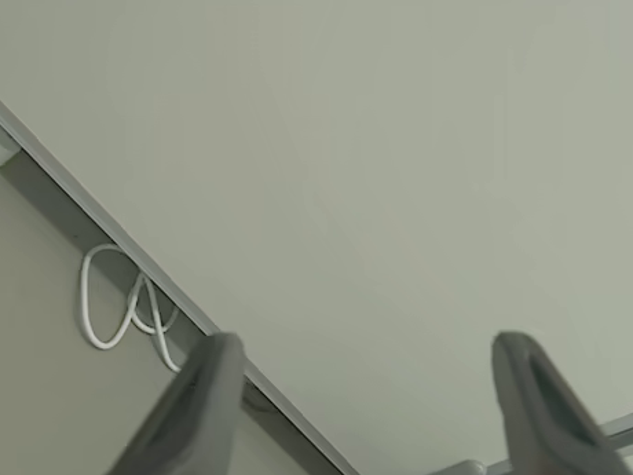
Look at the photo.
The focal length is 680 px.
farther from camera: point x=365, y=309 or point x=125, y=36?
Answer: point x=365, y=309
farther from camera: point x=333, y=6 or point x=617, y=333?
Answer: point x=617, y=333
farther from camera: point x=617, y=324 or point x=546, y=91?
Answer: point x=617, y=324
Report the depth value at point x=77, y=230. Answer in cm.
Answer: 84.9 centimeters
Can you estimate how far point x=617, y=324 is from point x=125, y=36, in cm?
Answer: 61.3 centimeters
Say how far point x=546, y=91 is from point x=365, y=309. Answer in cm.
Answer: 31.9 centimeters
